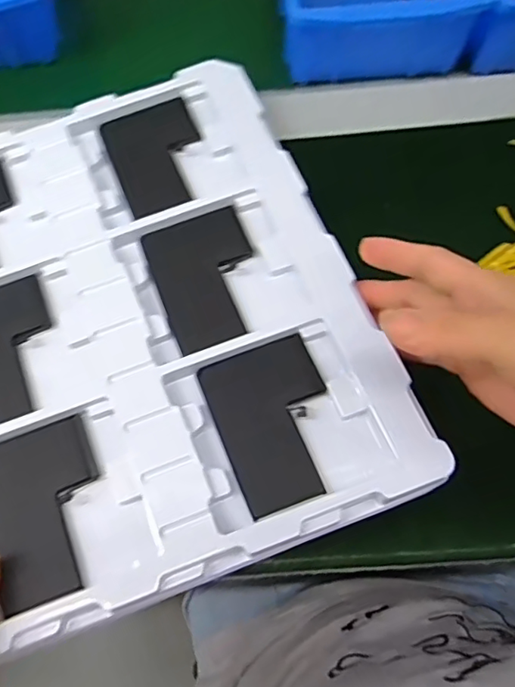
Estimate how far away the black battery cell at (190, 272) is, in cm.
34.0
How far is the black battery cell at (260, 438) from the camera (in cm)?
30.5
